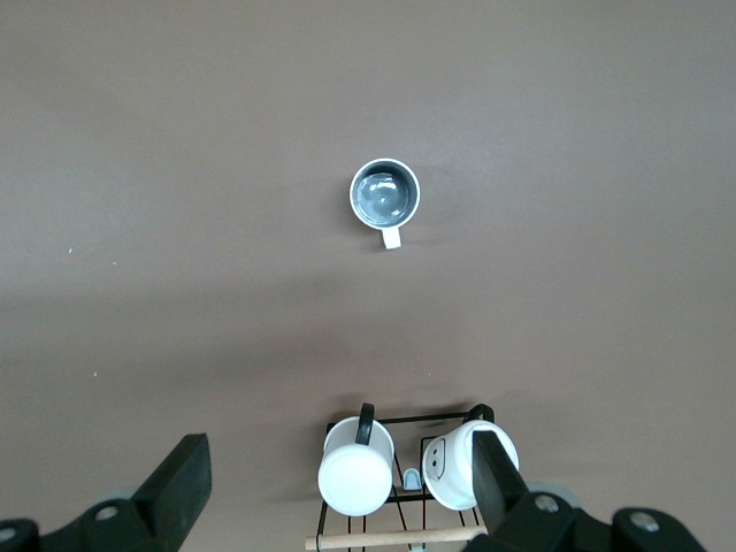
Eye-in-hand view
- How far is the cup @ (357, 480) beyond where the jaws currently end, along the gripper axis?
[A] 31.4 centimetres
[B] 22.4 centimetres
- A
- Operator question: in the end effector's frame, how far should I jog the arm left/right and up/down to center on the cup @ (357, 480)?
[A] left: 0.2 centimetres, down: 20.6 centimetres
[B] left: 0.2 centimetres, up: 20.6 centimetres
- A
